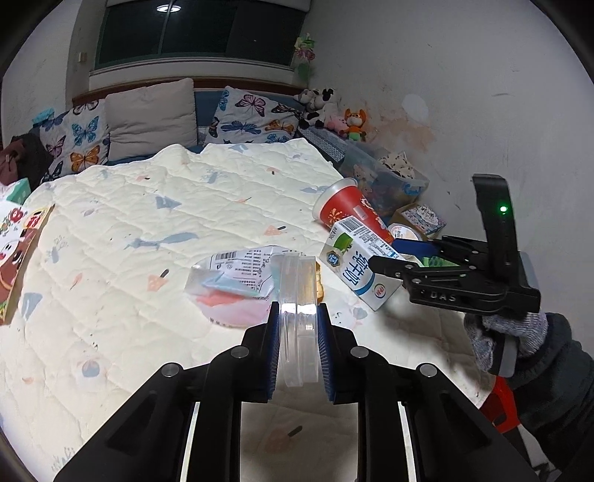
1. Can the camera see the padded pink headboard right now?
No
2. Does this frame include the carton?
Yes
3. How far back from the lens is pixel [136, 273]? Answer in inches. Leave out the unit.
8.8
